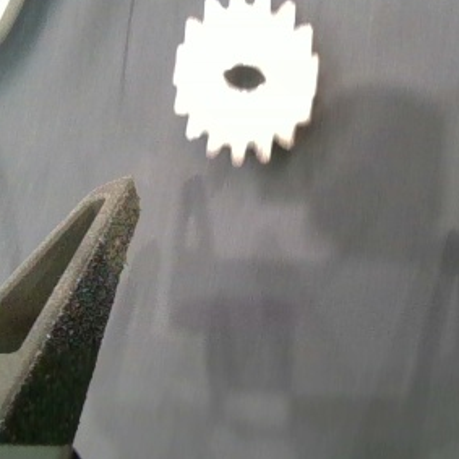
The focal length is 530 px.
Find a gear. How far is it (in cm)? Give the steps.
Location: (245, 59)
Edges: (174, 76), (317, 76)
Size in the image = 317 − 174 = 143 px
Physical size ≈ 4.1 cm
Distance = focal length × physical size ÷ size in the image = 530 × 4.1 ÷ 143 = 15.2 cm
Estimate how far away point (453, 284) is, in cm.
17.4
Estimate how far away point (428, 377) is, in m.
0.180
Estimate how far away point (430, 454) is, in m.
0.184
